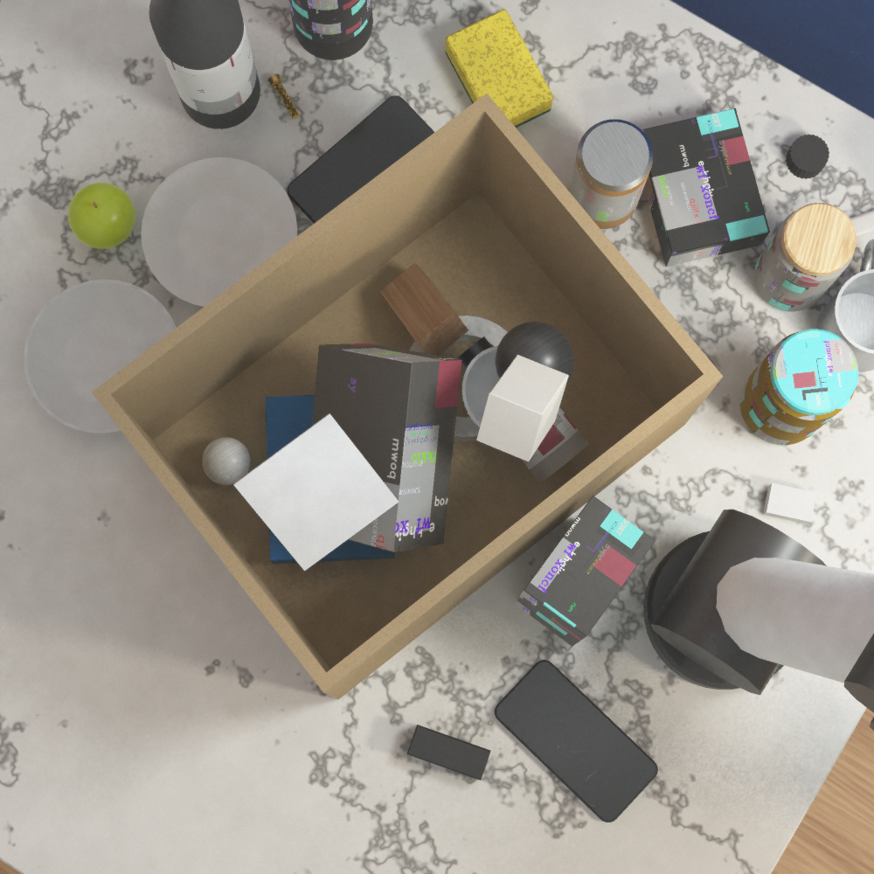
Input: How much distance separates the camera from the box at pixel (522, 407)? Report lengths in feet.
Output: 4.6 feet
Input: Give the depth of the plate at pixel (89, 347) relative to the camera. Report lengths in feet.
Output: 5.4 feet
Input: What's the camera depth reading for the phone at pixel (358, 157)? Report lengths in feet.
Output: 5.5 feet
